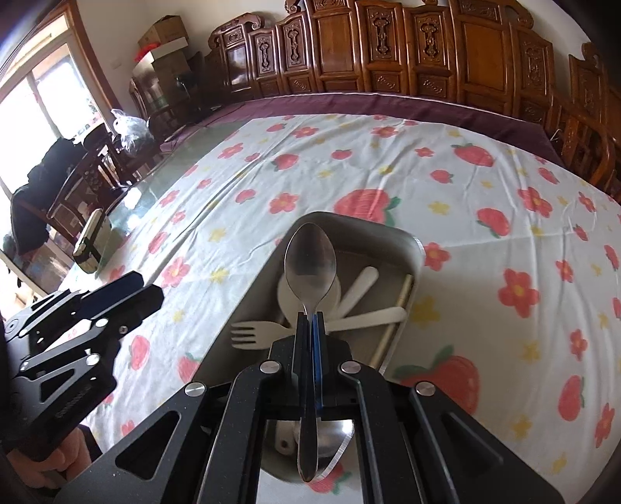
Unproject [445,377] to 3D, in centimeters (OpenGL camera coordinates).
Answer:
(11.4, -9.7, -16.0)

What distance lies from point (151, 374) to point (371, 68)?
1290mm

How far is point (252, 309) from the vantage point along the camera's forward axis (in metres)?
0.200

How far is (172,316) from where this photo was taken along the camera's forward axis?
0.860 feet

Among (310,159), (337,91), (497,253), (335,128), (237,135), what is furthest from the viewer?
(337,91)

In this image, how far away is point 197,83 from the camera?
1224 millimetres

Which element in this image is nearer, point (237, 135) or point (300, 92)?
point (237, 135)

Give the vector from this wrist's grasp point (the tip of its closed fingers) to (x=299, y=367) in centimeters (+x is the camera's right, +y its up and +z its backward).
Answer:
(-0.5, -0.3, 4.6)

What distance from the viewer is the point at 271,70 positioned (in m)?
1.067

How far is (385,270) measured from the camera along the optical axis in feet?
0.758

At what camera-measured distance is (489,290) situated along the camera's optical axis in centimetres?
18.9

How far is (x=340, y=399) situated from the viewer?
0.069 meters

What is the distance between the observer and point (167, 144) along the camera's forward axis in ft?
3.792

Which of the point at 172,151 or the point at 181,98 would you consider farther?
the point at 181,98

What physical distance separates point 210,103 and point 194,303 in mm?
1791

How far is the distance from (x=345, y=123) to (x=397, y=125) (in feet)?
0.364

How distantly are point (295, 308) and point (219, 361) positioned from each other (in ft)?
0.265

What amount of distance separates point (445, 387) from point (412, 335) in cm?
5.7

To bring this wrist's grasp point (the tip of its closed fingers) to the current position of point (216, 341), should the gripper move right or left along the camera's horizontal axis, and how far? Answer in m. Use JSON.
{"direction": "left", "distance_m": 0.074}

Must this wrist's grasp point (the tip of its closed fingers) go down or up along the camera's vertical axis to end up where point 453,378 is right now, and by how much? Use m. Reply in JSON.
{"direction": "down", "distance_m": 0.062}

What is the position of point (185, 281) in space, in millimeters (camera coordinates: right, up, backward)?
(-166, -27, -291)

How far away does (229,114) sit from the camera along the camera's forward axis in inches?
44.61

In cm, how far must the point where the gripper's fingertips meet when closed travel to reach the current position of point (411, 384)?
11.2

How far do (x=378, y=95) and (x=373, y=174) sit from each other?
813mm

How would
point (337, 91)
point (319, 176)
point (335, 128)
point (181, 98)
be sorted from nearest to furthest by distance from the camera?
point (319, 176) < point (335, 128) < point (337, 91) < point (181, 98)

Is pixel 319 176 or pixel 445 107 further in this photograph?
pixel 445 107

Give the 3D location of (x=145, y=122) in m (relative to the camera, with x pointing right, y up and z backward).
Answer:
(-1.173, 0.999, -1.199)
